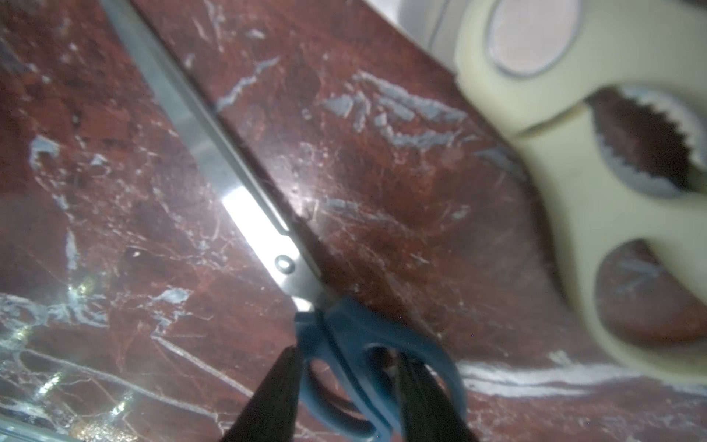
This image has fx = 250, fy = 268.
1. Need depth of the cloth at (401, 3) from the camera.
no cloth in this image
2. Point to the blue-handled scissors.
(291, 275)
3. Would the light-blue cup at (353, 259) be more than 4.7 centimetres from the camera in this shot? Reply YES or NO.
not visible
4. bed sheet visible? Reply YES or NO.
NO
